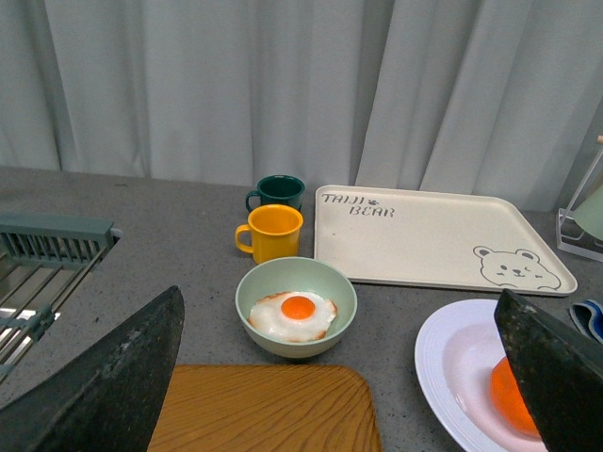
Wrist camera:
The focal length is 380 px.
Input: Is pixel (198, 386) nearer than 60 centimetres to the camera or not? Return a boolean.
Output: True
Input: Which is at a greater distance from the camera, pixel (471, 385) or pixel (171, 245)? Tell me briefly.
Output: Looks like pixel (171, 245).
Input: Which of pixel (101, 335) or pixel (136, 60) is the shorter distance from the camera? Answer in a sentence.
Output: Pixel (101, 335) is nearer the lens.
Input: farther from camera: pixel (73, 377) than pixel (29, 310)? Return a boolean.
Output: False
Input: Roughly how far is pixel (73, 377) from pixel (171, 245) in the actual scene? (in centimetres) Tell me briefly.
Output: Close to 54.7 centimetres.
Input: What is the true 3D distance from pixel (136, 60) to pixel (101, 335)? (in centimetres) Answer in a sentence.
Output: They're about 47.6 centimetres apart.
